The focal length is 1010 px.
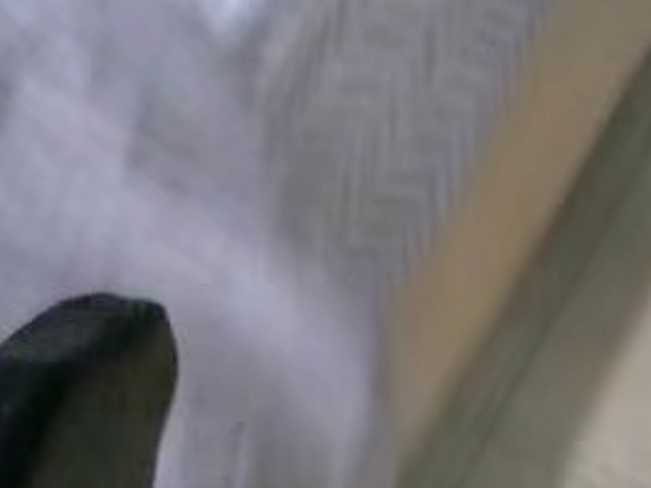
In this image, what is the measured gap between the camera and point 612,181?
79.9cm

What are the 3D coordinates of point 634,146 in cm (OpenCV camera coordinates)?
(25.8, -8.2, 80.7)

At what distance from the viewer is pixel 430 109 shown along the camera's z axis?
0.482 meters

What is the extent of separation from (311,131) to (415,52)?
0.076 m

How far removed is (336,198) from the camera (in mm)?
441

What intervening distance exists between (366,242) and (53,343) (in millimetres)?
383

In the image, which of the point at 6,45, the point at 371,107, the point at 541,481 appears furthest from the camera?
the point at 541,481

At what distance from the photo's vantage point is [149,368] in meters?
0.100

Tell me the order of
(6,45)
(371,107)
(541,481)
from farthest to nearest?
1. (541,481)
2. (371,107)
3. (6,45)

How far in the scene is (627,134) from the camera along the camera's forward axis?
814 mm

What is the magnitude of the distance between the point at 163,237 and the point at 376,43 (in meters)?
0.152

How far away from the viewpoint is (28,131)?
34.0 cm

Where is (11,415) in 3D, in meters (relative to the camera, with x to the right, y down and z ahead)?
(-0.022, 0.012, 0.073)

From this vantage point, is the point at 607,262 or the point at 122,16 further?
the point at 607,262

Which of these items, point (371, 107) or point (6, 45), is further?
point (371, 107)

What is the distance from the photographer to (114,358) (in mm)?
88

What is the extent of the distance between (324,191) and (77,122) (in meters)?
0.123

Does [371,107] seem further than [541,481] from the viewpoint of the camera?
No

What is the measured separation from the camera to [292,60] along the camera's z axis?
404 millimetres

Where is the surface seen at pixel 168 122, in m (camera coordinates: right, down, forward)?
(-0.054, -0.043, 0.351)

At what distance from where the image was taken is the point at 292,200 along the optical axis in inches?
14.48

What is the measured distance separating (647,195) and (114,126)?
1.809 ft

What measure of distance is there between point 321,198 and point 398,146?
0.190ft
